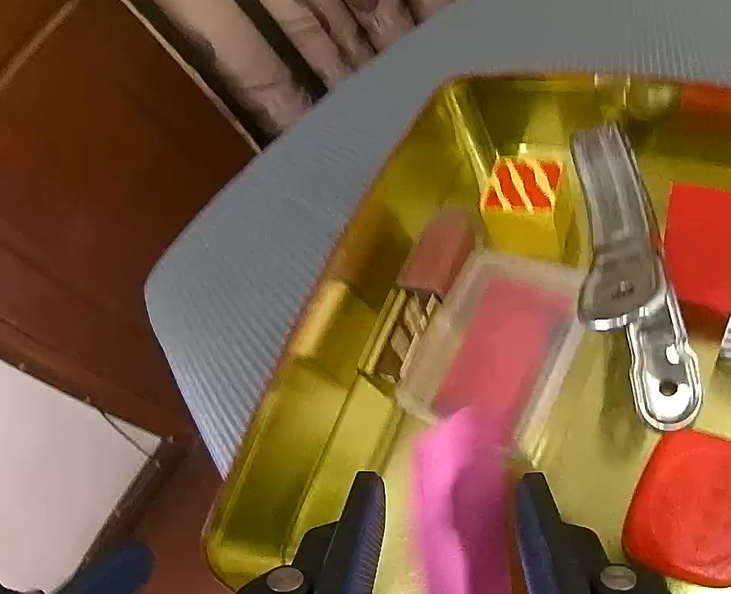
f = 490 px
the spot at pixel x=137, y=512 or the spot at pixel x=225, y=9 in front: The spot at pixel x=225, y=9.
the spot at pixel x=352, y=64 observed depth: 694 millimeters.
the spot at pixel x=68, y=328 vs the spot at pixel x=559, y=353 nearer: The spot at pixel x=559, y=353.
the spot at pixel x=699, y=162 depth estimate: 181 millimeters.
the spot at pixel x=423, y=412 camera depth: 171 millimeters.
